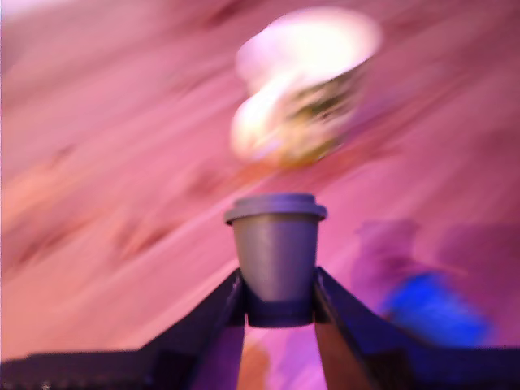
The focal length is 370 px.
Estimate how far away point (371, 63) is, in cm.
38.6
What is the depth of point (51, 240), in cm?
26.7
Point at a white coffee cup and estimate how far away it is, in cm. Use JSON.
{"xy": [305, 80], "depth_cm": 23.8}
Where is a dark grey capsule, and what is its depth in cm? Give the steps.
Location: (276, 253)
Opposite edges: (275, 194), (275, 327)
Size in the image = 327 − 194 = 133 px
Physical size ≈ 3.9 cm
Distance from the camera = focal length × physical size ÷ size in the image = 370 × 3.9 ÷ 133 = 10.8 cm
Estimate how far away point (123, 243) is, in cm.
26.2
